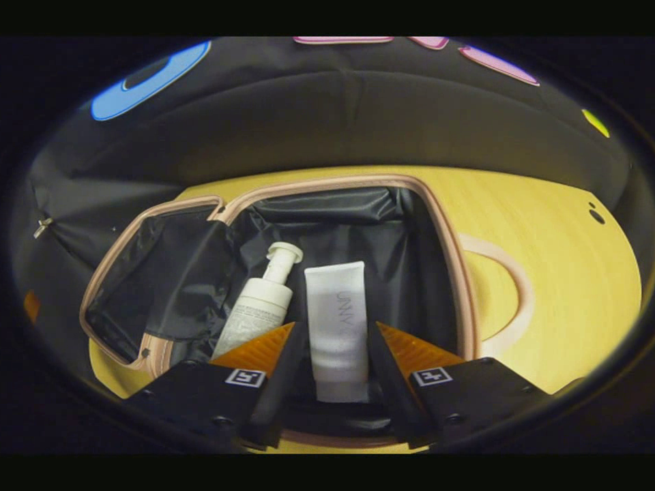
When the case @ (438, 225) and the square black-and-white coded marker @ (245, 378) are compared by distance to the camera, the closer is the square black-and-white coded marker.
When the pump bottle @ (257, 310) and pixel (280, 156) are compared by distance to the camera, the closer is the pump bottle @ (257, 310).
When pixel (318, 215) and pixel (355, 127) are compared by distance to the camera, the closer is pixel (318, 215).
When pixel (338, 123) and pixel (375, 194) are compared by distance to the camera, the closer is pixel (375, 194).
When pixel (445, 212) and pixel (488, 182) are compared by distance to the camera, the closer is pixel (445, 212).
